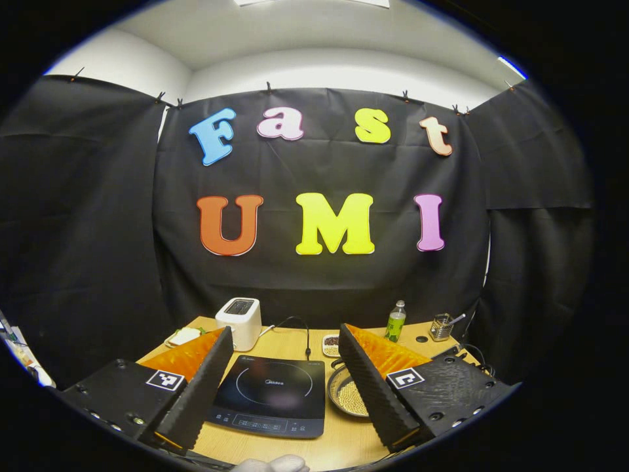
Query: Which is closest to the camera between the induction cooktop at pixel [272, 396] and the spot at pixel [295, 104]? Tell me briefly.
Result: Should be the induction cooktop at pixel [272, 396].
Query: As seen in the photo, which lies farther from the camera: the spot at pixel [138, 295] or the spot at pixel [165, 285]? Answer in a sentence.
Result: It's the spot at pixel [165, 285].
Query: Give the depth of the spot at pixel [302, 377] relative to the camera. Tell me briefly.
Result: Estimated at 17.8in.
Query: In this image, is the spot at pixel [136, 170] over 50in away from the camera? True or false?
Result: false
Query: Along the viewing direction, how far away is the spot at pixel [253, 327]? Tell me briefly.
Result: 25.7in or so.
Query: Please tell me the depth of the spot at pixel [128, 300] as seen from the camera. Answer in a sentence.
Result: It's roughly 23.6in from the lens.
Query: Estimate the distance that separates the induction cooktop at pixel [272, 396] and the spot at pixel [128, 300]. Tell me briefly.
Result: About 30.2in apart.
